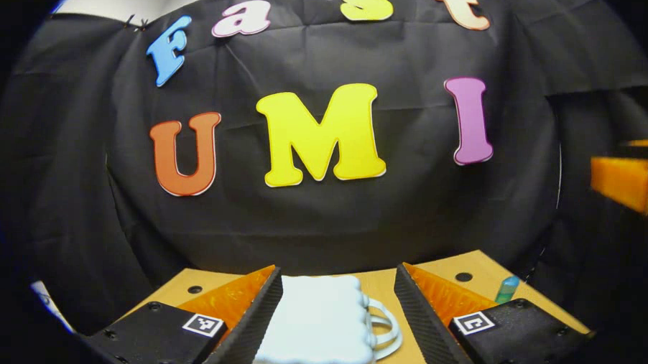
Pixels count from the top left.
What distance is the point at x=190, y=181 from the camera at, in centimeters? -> The point at x=190, y=181 is at a depth of 62.9cm.
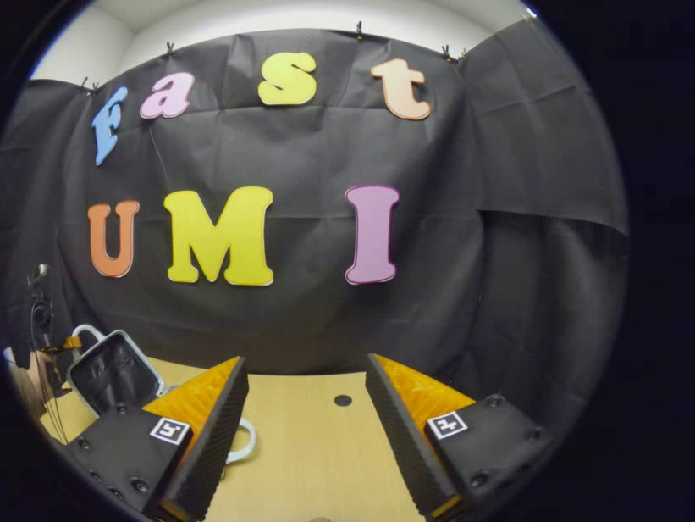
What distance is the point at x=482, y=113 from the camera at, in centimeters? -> The point at x=482, y=113 is at a depth of 80.9cm.
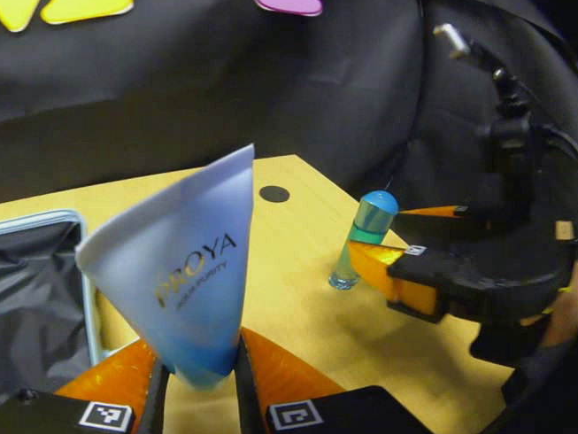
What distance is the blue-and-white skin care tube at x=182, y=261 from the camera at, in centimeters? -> The blue-and-white skin care tube at x=182, y=261 is at a depth of 6.6cm.
